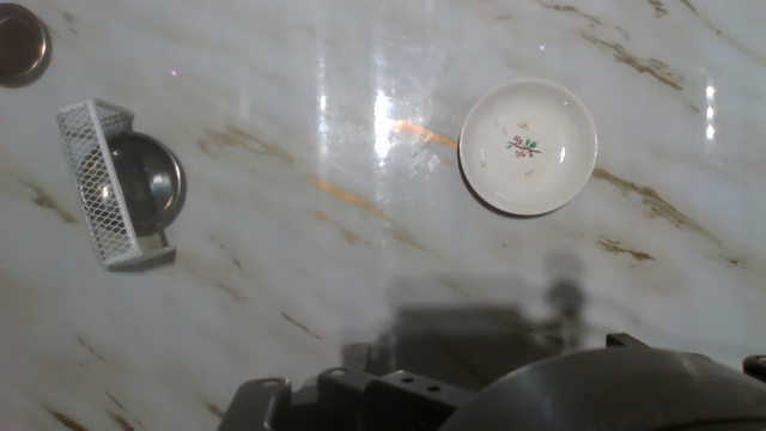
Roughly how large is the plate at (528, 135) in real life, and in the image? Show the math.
Physical size: about 10.2 cm
Edge pixels: (460, 147), (596, 147)
Apparent size = 596 - 460 = 136 px
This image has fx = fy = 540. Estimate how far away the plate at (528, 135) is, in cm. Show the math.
Distance from the camera = focal length * physical size / apparent size = 540 * 10.2 / 136 = 40.5 cm
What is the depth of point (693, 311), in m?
0.430
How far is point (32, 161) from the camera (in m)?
0.426
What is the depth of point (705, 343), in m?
0.430
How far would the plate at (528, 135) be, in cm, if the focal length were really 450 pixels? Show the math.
Distance from the camera = focal length * physical size / apparent size = 450 * 10.2 / 136 = 33.8 cm
